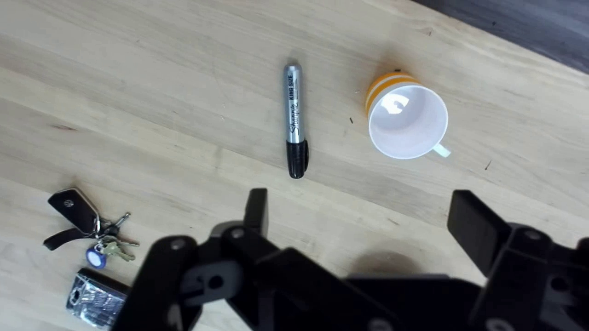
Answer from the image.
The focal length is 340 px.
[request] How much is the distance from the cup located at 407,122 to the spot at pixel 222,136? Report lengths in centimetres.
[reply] 22.8 centimetres
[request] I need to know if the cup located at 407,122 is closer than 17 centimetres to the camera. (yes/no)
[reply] no
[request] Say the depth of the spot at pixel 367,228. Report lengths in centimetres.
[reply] 47.4 centimetres
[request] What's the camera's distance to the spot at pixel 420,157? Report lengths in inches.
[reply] 16.5 inches
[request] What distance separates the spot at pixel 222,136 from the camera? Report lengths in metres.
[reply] 0.432 metres
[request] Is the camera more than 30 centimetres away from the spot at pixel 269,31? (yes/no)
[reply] yes
